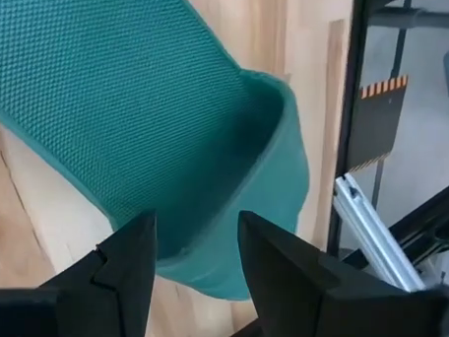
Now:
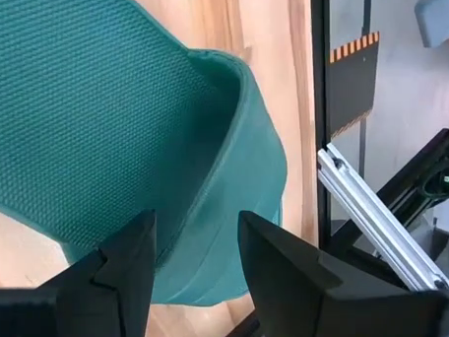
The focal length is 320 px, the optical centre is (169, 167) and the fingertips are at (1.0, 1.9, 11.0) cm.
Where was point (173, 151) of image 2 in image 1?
[214, 153]
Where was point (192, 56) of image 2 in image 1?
[243, 75]
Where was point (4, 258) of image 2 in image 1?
[55, 223]
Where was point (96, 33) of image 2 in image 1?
[169, 45]
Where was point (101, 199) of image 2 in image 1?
[146, 186]
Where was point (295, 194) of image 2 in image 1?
[310, 216]
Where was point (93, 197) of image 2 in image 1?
[139, 183]
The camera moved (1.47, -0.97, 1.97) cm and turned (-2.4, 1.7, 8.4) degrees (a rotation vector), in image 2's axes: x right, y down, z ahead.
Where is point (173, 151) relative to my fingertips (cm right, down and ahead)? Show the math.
Match in image 1: (214, 153)
Lens distortion: small
Without the rotation = (214, 153) rotated by (2.4, -1.7, -8.4) degrees = (201, 134)
Disparity in x = 201 - 173 = 28 px
Pixels from centre = 201 - 169 = 32 px
Depth = (focal length · move right - pixels from centre · move ahead) / disparity = (320 · 1.47 - 32 · 1.97) / 28 = (470.4 - 63.04) / 28 = 407.36 / 28 = 14.5 cm
Right of the camera = (x - centre x) · depth / focal length = (173 - 169) · 14.5 / 320 = 0.2 cm
Down from the camera = (y - centre y) · depth / focal length = (151 - 167) · 14.5 / 320 = -0.7 cm
From the fingertips = (right, down, depth) - fingertips = (0.2, -0.7, 14.5) - (1.0, 1.9, 11.0) = (-0.8, -2.6, 3.5) cm
Between the fingers? no
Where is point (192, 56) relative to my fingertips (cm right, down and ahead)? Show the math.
Match in image 1: (243, 75)
Lens distortion: small
Without the rotation = (243, 75) rotated by (2.4, -1.7, -8.4) degrees = (219, 52)
Disparity in x = 219 - 192 = 27 px
Pixels from centre = 219 - 169 = 50 px
Depth = (focal length · move right - pixels from centre · move ahead) / disparity = (320 · 1.47 - 50 · 1.97) / 27 = (470.4 - 98.5) / 27 = 371.9 / 27 = 13.8 cm
Right of the camera = (x - centre x) · depth / focal length = (192 - 169) · 13.8 / 320 = 1.0 cm
Down from the camera = (y - centre y) · depth / focal length = (56 - 167) · 13.8 / 320 = -4.8 cm
From the fingertips = (right, down, depth) - fingertips = (1.0, -4.8, 13.8) - (1.0, 1.9, 11.0) = (0.0, -6.7, 2.8) cm
Between the fingers? no
